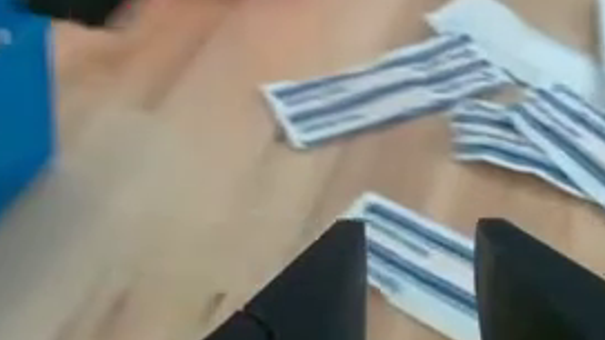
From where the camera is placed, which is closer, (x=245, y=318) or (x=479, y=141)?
(x=245, y=318)

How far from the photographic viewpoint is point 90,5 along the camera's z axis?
0.148m

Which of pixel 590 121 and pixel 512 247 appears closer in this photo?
pixel 512 247

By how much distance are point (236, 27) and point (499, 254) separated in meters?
0.243

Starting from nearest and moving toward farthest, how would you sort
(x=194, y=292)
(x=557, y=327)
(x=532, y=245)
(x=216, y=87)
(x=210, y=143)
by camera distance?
(x=557, y=327), (x=532, y=245), (x=194, y=292), (x=210, y=143), (x=216, y=87)

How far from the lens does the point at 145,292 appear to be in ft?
0.695

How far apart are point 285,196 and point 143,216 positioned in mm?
45

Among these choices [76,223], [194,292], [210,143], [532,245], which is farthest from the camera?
[210,143]

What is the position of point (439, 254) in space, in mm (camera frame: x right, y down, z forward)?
(41, 25, 212)

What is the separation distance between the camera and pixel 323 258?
90 mm

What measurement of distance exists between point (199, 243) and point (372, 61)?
11.0 centimetres

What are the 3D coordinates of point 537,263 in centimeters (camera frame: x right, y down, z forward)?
(2.9, 1.1, 8.7)

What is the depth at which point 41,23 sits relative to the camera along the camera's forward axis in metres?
0.221

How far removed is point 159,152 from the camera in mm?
257

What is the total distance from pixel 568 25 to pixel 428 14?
60mm

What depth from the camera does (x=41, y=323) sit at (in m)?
0.207

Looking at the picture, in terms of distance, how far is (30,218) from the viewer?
23.8 centimetres

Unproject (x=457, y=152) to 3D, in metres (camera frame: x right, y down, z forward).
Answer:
(0.053, -0.006, 0.243)

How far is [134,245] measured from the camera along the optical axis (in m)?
0.226

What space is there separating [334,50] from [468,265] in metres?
0.124

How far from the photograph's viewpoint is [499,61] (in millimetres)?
280

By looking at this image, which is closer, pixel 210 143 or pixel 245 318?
pixel 245 318

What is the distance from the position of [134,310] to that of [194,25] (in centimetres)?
15.2
